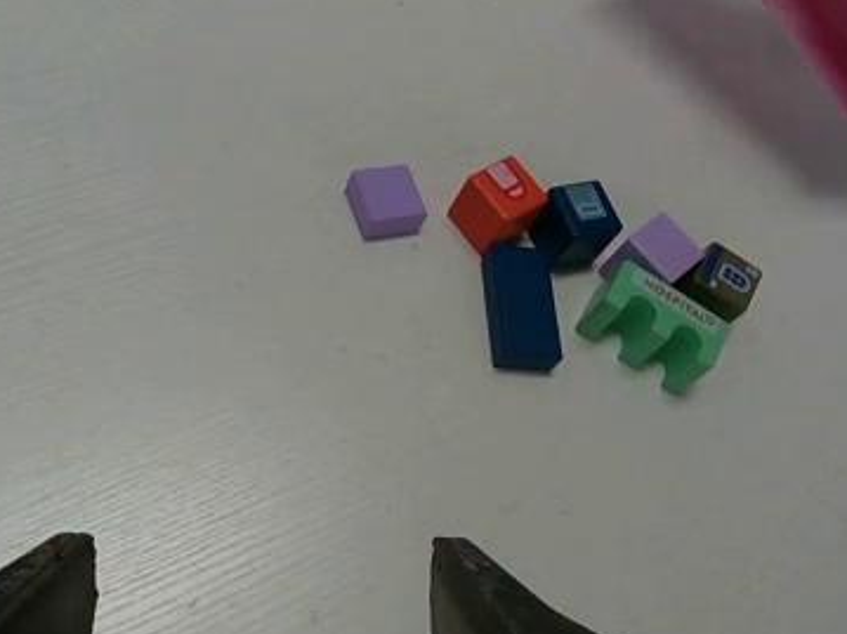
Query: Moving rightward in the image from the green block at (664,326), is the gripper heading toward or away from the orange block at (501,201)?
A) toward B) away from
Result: B
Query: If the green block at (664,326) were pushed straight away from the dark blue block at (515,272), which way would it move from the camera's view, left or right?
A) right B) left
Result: A
